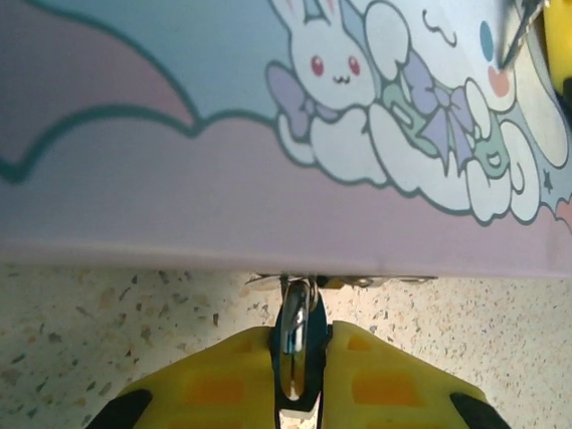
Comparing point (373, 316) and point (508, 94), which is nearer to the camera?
point (508, 94)

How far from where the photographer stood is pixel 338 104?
0.05 metres

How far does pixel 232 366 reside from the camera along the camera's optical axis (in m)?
0.07

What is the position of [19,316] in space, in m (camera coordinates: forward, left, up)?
(0.085, 0.057, -0.022)

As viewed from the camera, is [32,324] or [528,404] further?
[528,404]

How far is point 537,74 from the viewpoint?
0.294 ft

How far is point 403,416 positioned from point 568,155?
0.268 ft

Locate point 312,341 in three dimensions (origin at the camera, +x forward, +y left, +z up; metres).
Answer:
(0.078, -0.005, -0.025)

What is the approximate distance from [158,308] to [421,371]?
6.7 cm

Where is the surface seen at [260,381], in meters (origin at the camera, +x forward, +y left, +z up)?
(0.067, 0.004, -0.028)

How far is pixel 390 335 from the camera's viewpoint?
0.16 metres

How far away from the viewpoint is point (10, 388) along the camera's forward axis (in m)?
0.08

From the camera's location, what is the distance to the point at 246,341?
8.3cm

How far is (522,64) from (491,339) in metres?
0.18

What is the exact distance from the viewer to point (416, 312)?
0.580 feet

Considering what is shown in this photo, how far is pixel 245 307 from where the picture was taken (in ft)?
0.40

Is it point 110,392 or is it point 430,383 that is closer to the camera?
point 430,383

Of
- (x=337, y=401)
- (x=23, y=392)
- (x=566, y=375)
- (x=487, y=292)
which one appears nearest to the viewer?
(x=337, y=401)

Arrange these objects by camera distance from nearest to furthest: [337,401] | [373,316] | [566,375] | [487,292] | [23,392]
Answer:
[337,401], [23,392], [373,316], [487,292], [566,375]

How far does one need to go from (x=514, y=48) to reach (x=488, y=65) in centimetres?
1.2

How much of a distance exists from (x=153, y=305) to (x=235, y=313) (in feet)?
0.08

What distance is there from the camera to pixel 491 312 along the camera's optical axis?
22.3cm

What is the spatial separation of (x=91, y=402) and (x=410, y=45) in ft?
0.33
